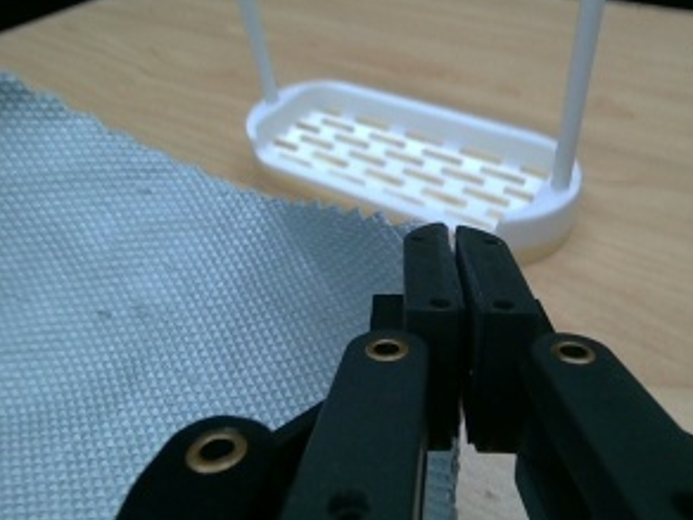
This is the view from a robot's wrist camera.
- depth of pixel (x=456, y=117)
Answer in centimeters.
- Approximately 24cm.
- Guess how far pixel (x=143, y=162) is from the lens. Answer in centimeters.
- That's 19cm.
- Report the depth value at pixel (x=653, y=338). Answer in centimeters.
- About 17cm from the camera.
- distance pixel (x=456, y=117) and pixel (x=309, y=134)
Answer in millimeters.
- Just about 77mm.
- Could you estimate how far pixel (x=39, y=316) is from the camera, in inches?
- Roughly 7in from the viewpoint.
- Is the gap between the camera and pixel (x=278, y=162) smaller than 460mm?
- yes
